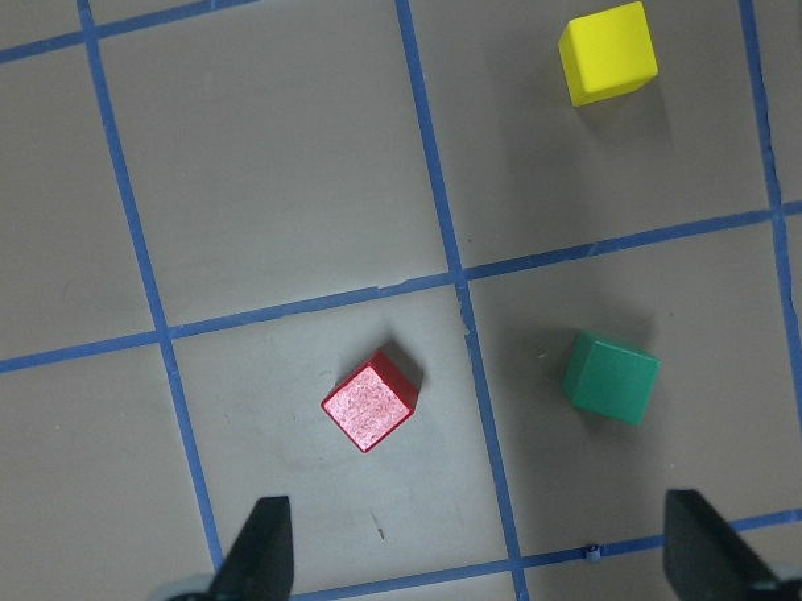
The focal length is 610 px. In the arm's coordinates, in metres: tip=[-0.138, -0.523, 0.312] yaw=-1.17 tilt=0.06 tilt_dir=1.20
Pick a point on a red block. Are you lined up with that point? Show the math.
Red block: pixel (373, 402)
Where the gripper would land: (462, 331)
Offset right in the image ≈ -0.062 m
Offset up in the image ≈ -0.041 m
Image right, in the arm's axes = (cos(yaw), sin(yaw)) = (cos(-1.17), sin(-1.17)) = (0.390, -0.921)
Image up, in the arm's axes = (-sin(yaw), cos(yaw)) = (0.921, 0.390)
Move = offset right · image right + offset up · image up = -0.062 · (0.390, -0.921) + (-0.041) · (0.921, 0.390) = (-0.062, 0.041) m
Target = tip + move = (-0.138, -0.523) + (-0.062, 0.041) = (-0.200, -0.482) m
Length of the move = √((-0.062)² + 0.041²) = 0.074 m
Lined up (within 0.02 m)? 0.074 ≥ 0.02, so no
